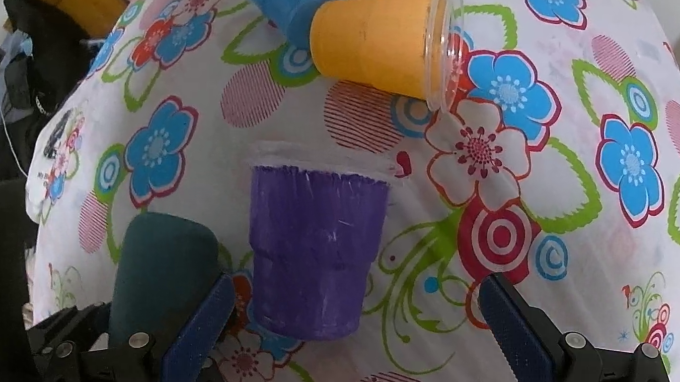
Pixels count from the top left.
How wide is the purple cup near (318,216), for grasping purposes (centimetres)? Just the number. 5.6
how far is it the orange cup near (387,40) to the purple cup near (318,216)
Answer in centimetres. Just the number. 9.3
